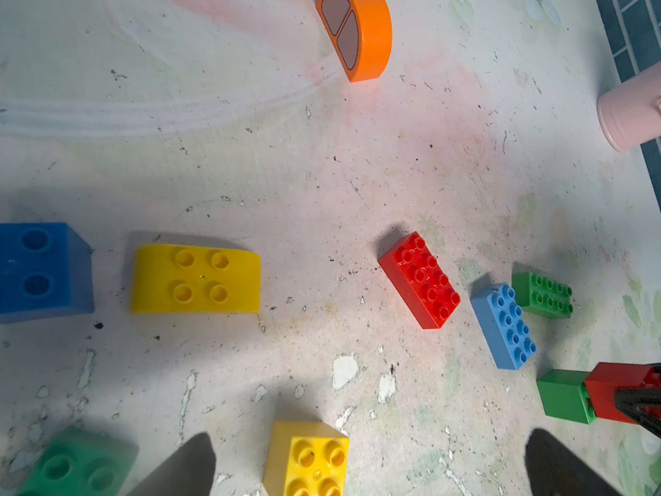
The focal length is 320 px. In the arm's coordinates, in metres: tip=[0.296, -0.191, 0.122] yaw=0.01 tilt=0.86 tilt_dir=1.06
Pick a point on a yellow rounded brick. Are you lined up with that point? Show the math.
Yellow rounded brick: pixel (196, 278)
Going straight down, the gripper lands at: (274, 389)
Error right in the picture ≈ -0.048 m
Error up in the picture ≈ 0.054 m
Picture right, in the arm's axes = (cos(yaw), sin(yaw)) = (cos(0.01), sin(0.01)) = (1.000, 0.010)
Picture up, in the arm's axes = (-sin(yaw), cos(yaw)) = (-0.010, 1.000)
Move = error right × picture right + error up × picture up = -0.048 × (1.000, 0.010) + 0.054 × (-0.010, 1.000) = (-0.049, 0.054) m
Target = tip + move = (0.296, -0.191) + (-0.049, 0.054) = (0.247, -0.137) m
Distance to move = √((-0.049)² + 0.054²) = 0.073 m
Lined up (within 0.02 m)? 0.073 ≥ 0.02, so no
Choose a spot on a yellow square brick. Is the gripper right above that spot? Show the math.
Yellow square brick: pixel (306, 467)
Going straight down, the gripper lands at: (274, 389)
Error right in the picture ≈ 0.006 m
Error up in the picture ≈ -0.028 m
Picture right, in the arm's axes = (cos(yaw), sin(yaw)) = (cos(0.01), sin(0.01)) = (1.000, 0.010)
Picture up, in the arm's axes = (-sin(yaw), cos(yaw)) = (-0.010, 1.000)
Move = error right × picture right + error up × picture up = 0.006 × (1.000, 0.010) + (-0.028) × (-0.010, 1.000) = (0.006, -0.028) m
Target = tip + move = (0.296, -0.191) + (0.006, -0.028) = (0.302, -0.219) m
Distance to move = √(0.006² + (-0.028)²) = 0.029 m
Lined up (within 0.02 m)? 0.029 ≥ 0.02, so no
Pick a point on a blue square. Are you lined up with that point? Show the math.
Blue square: pixel (13, 270)
Going straight down, the gripper lands at: (274, 389)
Error right in the picture ≈ -0.109 m
Error up in the picture ≈ 0.050 m
Picture right, in the arm's axes = (cos(yaw), sin(yaw)) = (cos(0.01), sin(0.01)) = (1.000, 0.010)
Picture up, in the arm's axes = (-sin(yaw), cos(yaw)) = (-0.010, 1.000)
Move = error right × picture right + error up × picture up = -0.109 × (1.000, 0.010) + 0.050 × (-0.010, 1.000) = (-0.110, 0.049) m
Target = tip + move = (0.296, -0.191) + (-0.110, 0.049) = (0.186, -0.142) m
Distance to move = √((-0.110)² + 0.049²) = 0.120 m
Lined up (within 0.02 m)? 0.120 ≥ 0.02, so no
